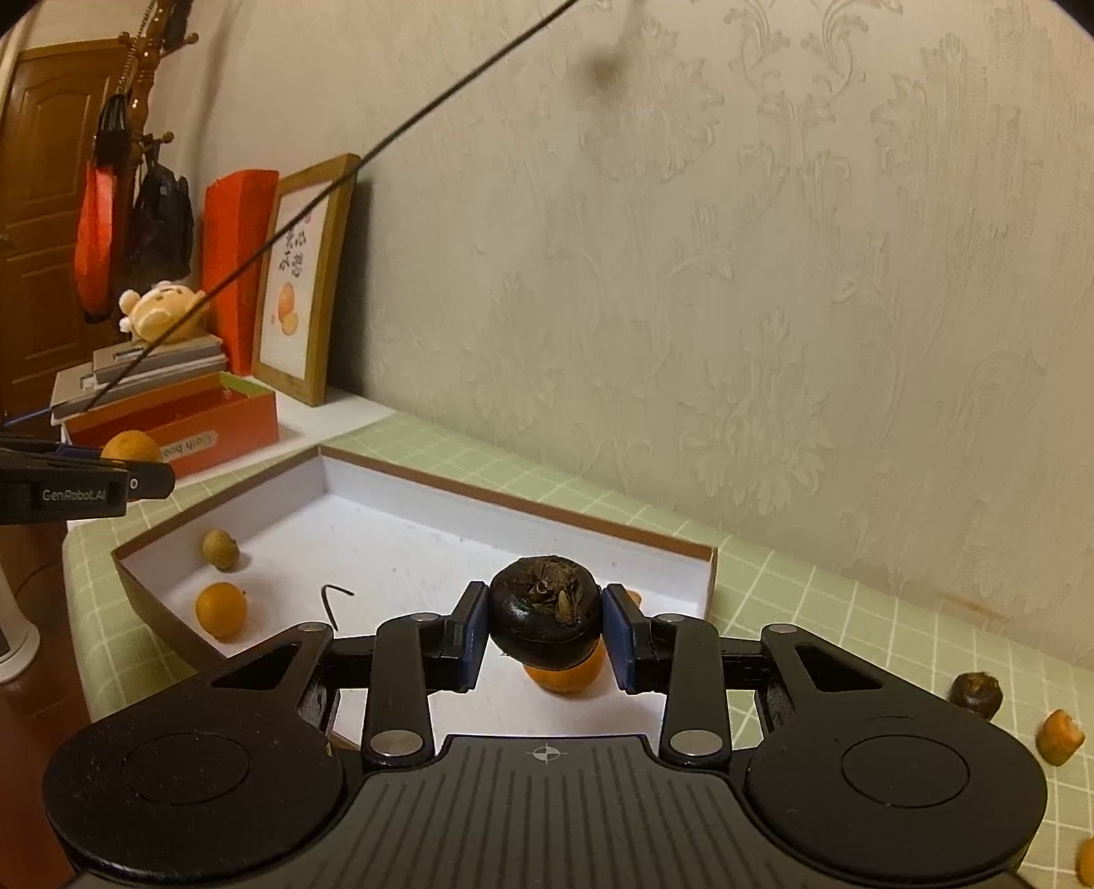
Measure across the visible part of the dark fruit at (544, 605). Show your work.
Physical span: about 3.2 cm
Edges: (544, 556), (544, 669)
Span in the image = 669 - 556 = 113 px
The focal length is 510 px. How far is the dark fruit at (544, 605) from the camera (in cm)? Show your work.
Depth = focal length * physical span / span in the image = 510 * 3.2 / 113 = 14.4 cm
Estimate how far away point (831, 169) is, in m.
0.29
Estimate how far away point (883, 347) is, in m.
0.31
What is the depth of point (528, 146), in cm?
43.7
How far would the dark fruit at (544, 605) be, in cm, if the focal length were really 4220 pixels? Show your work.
Depth = focal length * physical span / span in the image = 4220 * 3.2 / 113 = 119.5 cm
